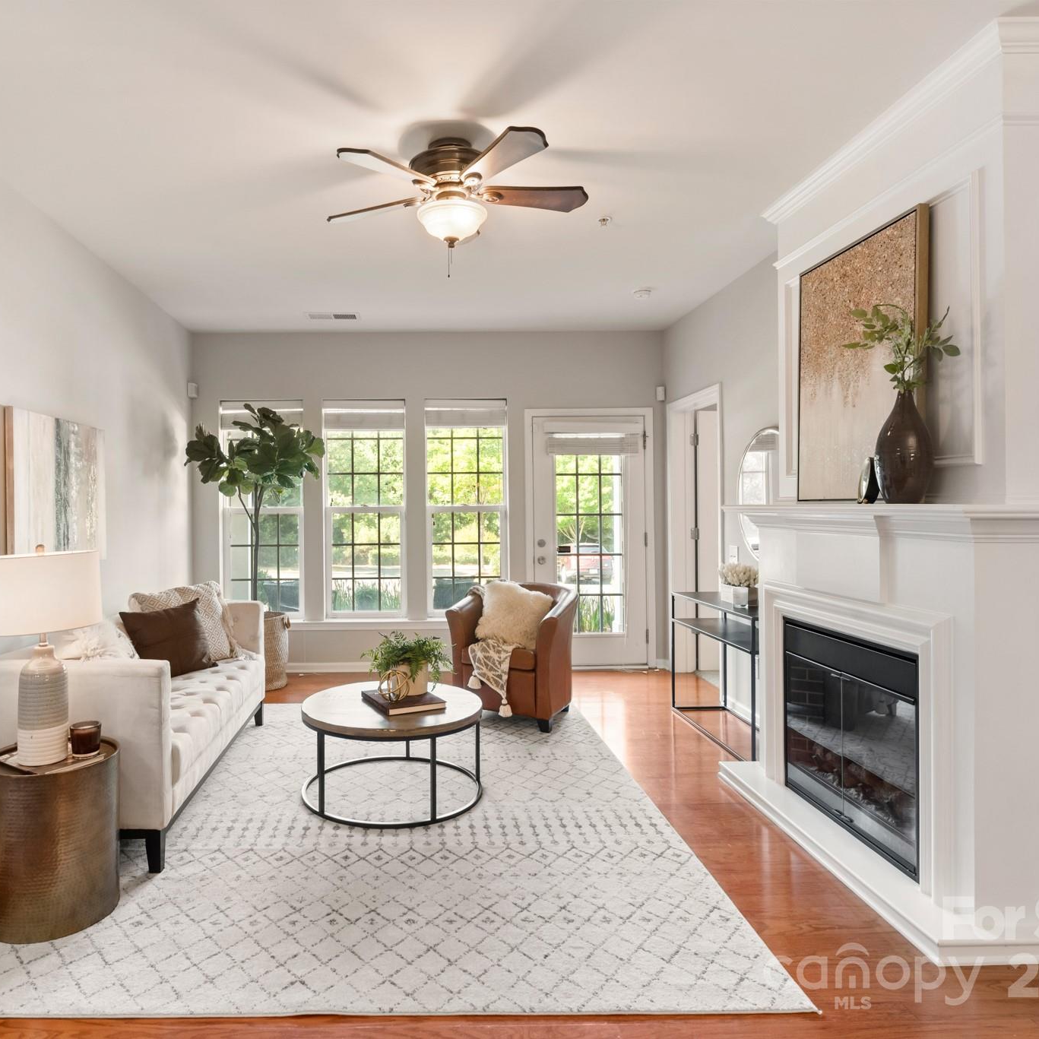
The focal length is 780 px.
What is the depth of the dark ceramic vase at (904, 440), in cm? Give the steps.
Edge pixels: (901, 391), (906, 503)
Actual size ≈ 35.8 cm
Size in the image = √((906 − 901)² + (503 − 391)²) = 112 px
Depth = focal length × actual size / size in the image = 780 × 35.8 / 112 = 249.3 cm
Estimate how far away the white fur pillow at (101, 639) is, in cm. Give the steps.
Edge pixels: (55, 650), (134, 648)
Actual size ≈ 33.9 cm
Size in the image = √((134 − 55)² + (650 − 648)²) = 79 px
Depth = focal length × actual size / size in the image = 780 × 33.9 / 79 = 334.7 cm
